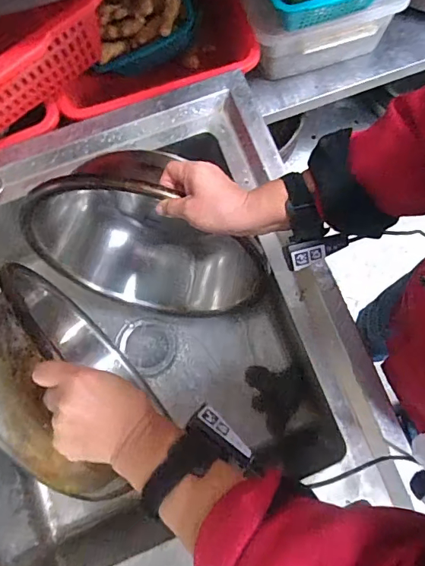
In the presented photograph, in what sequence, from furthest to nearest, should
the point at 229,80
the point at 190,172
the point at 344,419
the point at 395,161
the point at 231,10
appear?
the point at 231,10 > the point at 229,80 > the point at 344,419 > the point at 190,172 > the point at 395,161

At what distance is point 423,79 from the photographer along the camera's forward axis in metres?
0.990

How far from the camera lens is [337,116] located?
4.249 ft

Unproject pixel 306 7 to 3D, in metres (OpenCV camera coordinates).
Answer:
(0.141, -0.412, 0.614)

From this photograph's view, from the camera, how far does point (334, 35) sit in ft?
2.403

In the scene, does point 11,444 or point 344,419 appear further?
point 344,419

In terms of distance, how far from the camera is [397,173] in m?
0.393

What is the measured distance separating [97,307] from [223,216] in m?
0.497

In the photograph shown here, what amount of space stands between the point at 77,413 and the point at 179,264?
0.427 meters

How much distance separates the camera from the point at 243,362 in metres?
0.875

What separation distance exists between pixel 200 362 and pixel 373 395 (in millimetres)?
376

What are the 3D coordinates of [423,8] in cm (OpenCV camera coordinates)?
(43.1, -56.1, 81.7)

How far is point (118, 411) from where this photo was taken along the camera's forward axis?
41.8cm

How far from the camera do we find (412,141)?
1.216ft

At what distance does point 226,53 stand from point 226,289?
1.674 feet

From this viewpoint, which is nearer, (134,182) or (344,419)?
(134,182)

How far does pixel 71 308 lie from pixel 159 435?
0.398 m

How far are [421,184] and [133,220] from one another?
0.512 metres

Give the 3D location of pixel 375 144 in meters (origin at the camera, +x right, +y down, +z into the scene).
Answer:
(0.151, -0.129, 0.385)

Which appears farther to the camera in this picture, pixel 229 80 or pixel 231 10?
pixel 231 10

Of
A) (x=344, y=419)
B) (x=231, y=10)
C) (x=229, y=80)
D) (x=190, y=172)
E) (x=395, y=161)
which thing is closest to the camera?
(x=395, y=161)

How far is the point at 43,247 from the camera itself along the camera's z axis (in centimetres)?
71.2

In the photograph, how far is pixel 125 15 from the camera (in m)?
0.749
